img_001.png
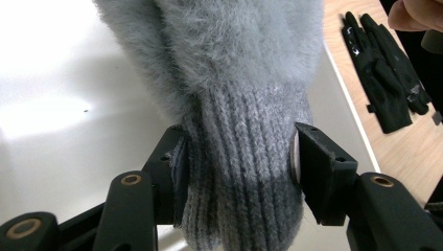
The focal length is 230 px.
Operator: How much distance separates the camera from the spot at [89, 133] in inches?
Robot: About 6.1 inches
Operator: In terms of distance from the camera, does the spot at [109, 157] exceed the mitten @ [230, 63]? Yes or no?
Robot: Yes
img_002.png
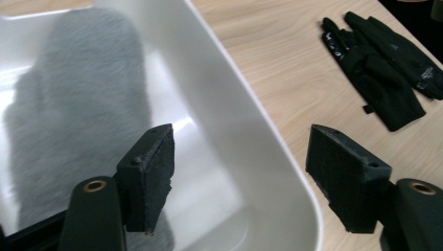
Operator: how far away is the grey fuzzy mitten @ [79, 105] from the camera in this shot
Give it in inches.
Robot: About 8.6 inches
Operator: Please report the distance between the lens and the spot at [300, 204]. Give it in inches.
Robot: About 6.2 inches
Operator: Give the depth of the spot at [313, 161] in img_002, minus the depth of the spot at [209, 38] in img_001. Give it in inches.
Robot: 0.8 inches
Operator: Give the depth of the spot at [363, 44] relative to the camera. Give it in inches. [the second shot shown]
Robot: About 15.1 inches
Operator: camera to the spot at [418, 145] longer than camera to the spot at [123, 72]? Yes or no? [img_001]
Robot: Yes
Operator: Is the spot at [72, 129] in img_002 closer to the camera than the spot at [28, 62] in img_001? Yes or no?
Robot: No
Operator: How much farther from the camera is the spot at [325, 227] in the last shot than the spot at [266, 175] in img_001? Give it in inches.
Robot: 6.6 inches
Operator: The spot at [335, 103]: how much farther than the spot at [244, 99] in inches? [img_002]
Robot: About 5.8 inches
